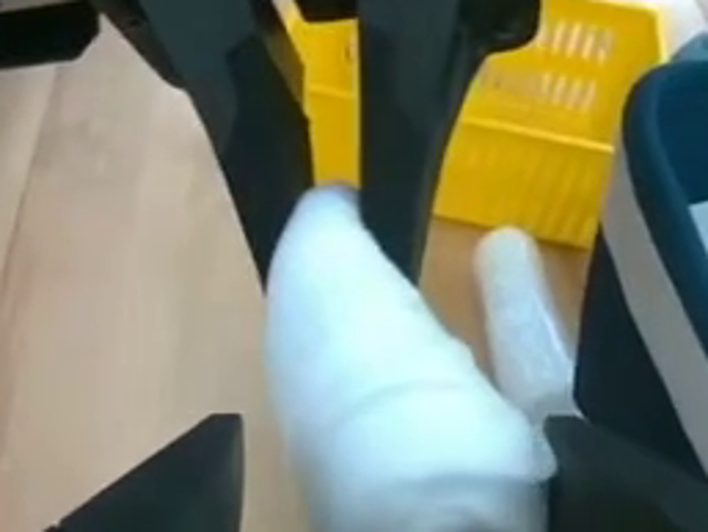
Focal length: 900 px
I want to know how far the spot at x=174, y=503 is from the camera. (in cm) 7.7 centimetres or so.
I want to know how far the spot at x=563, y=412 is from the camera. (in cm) 28.0 centimetres or so.
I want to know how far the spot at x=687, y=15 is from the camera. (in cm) 51.0 centimetres or so.
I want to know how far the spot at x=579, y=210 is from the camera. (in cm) 34.6 centimetres or so.
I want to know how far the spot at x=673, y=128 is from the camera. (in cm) 21.2 centimetres or so.
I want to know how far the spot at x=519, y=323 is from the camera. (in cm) 30.2 centimetres or so.
